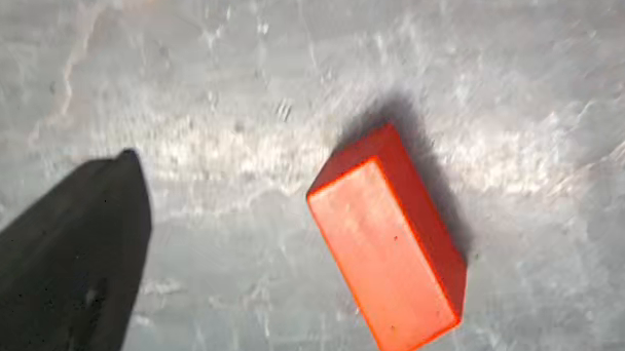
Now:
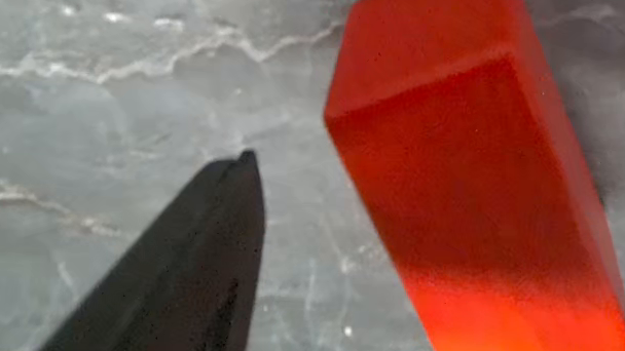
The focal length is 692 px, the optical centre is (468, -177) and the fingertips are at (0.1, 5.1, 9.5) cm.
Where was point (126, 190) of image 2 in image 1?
[230, 278]
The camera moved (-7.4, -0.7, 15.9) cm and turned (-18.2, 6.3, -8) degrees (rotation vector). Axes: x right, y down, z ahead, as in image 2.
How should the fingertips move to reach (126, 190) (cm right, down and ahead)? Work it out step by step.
Same point in image 1: (230, 278)
Lens distortion: small, but non-square pixels can throw off triangulation
Depth ≈ 13.4 cm
Right of the camera ≈ -6.6 cm
Down from the camera ≈ 6.7 cm
Offset = (right, down, depth) - fingertips = (-6.6, 6.7, 13.4) - (0.1, 5.1, 9.5) = (-6.7, 1.6, 3.9) cm
Between the fingers? no
